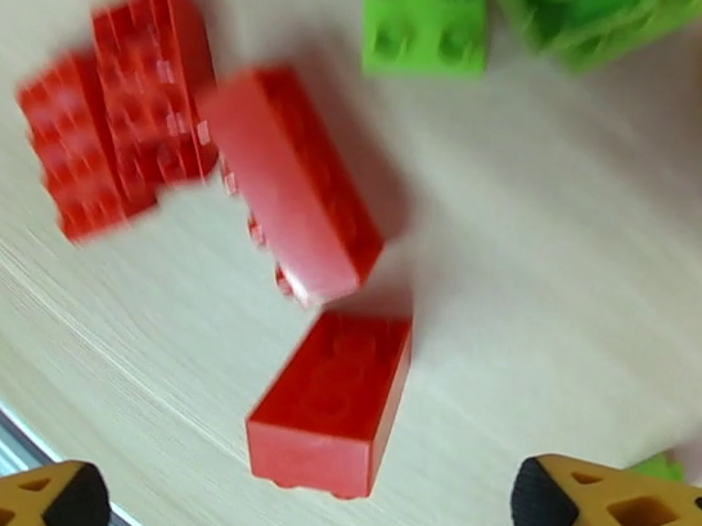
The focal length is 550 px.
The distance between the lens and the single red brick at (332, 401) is 13.0cm.
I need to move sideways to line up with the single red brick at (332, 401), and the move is 0.5cm right.
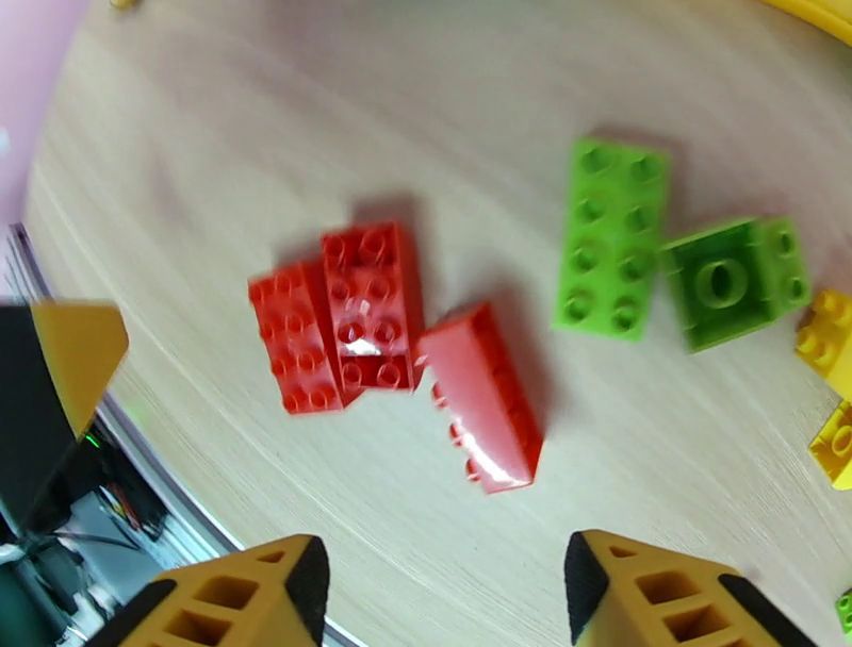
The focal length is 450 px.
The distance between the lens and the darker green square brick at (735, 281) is 10.4cm.
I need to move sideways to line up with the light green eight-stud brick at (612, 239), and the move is 5.1cm right.
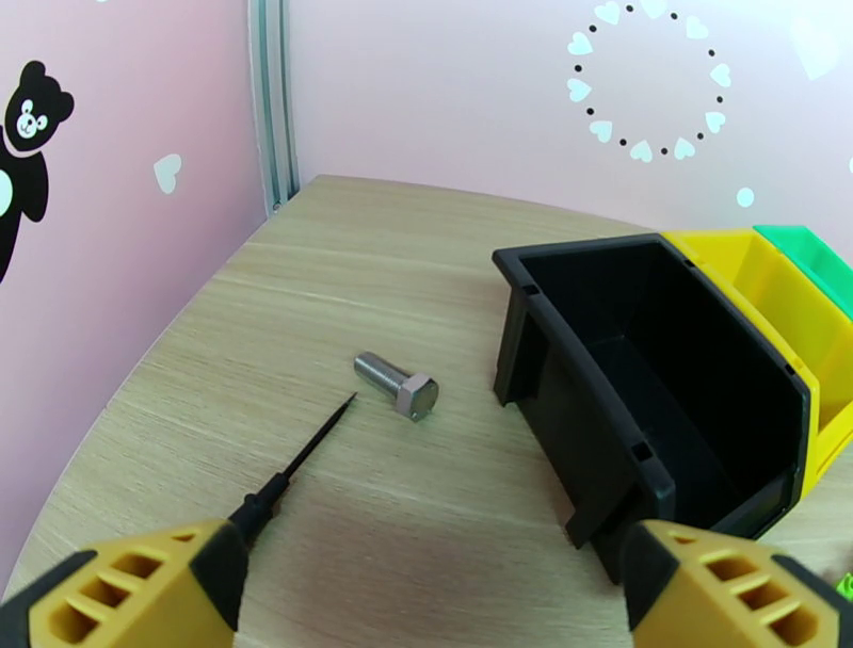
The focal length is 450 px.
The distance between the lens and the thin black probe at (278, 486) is 19.4cm.
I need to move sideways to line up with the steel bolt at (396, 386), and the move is 1.9cm left.
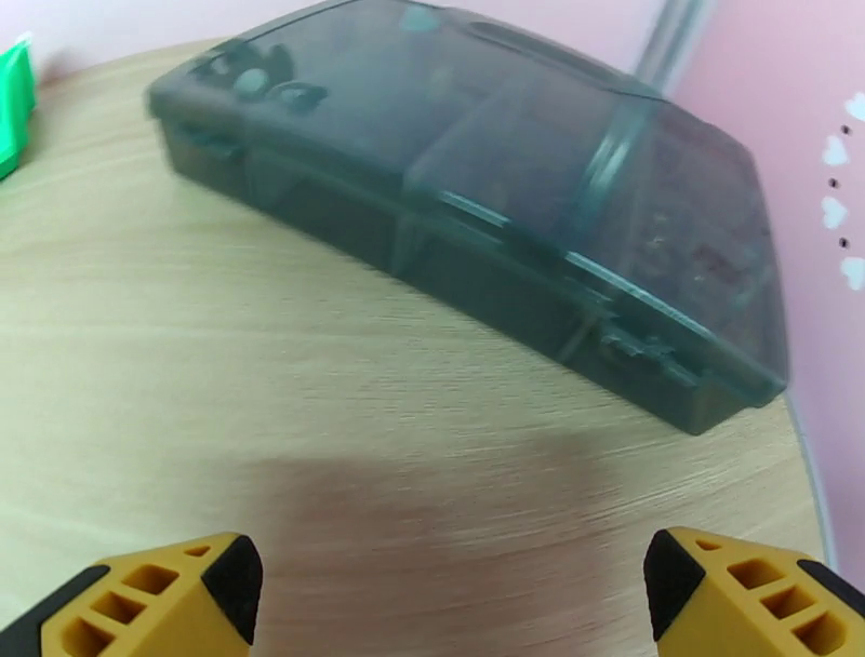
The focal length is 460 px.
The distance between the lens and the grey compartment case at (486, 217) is 13.3cm.
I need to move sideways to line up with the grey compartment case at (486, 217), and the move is 0.9cm right.
